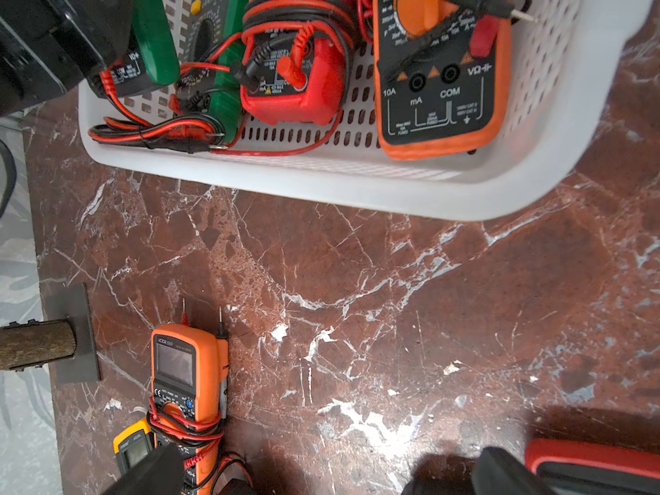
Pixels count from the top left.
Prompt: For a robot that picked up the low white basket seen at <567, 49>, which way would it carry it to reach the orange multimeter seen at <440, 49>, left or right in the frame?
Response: Left.

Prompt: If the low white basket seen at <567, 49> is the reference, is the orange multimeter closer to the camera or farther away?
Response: Farther.

